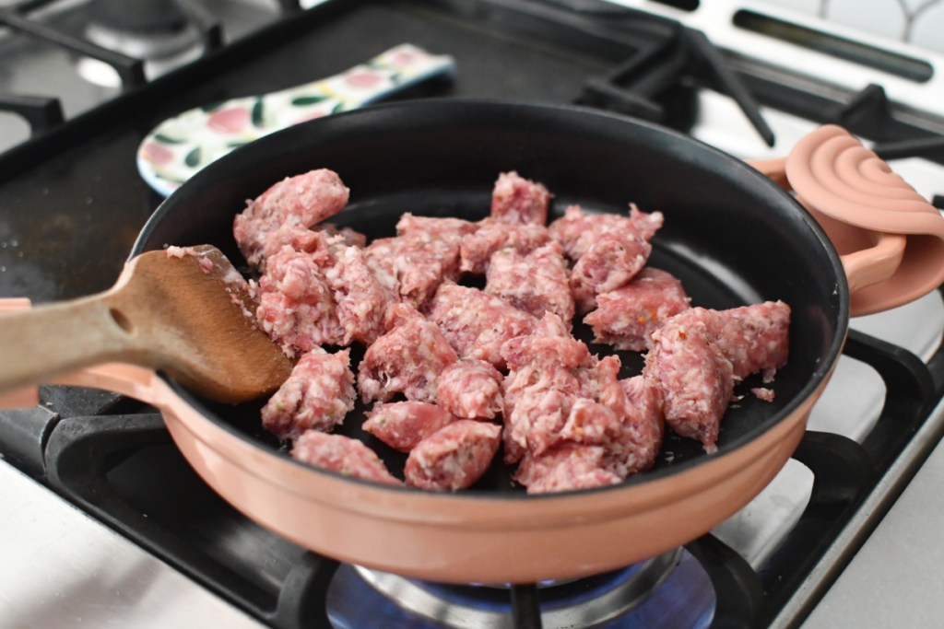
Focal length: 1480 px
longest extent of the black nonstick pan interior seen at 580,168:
27.4 centimetres
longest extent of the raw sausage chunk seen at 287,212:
4.9 centimetres
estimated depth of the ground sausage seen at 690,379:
53.3 centimetres
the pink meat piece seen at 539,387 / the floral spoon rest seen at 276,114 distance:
26.8 centimetres
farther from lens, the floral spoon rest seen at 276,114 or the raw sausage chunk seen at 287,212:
the floral spoon rest
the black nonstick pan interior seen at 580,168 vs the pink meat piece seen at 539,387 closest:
the pink meat piece
